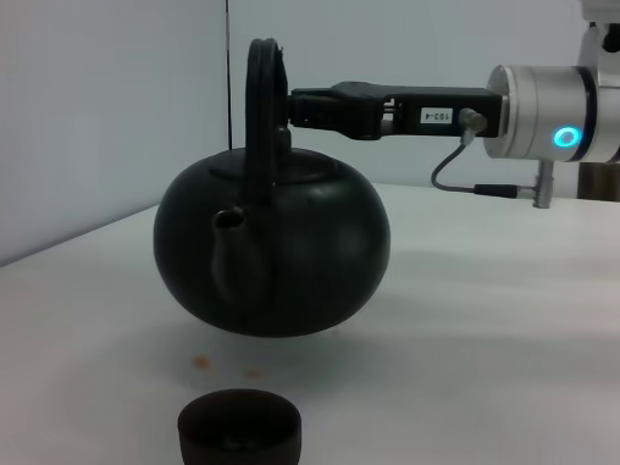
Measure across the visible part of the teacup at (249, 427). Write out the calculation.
True span ≈ 5.0 cm
Endpoints: (177, 427), (300, 427)
Apparent span = 300 - 177 = 123 px
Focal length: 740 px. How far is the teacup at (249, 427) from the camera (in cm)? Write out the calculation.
Depth = focal length × true span / apparent span = 740 × 5.0 / 123 = 30.1 cm
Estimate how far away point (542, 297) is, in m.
0.513
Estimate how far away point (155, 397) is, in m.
0.396
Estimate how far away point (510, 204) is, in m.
0.767
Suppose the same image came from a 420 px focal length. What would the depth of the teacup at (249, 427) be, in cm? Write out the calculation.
Depth = focal length × true span / apparent span = 420 × 5.0 / 123 = 17.1 cm
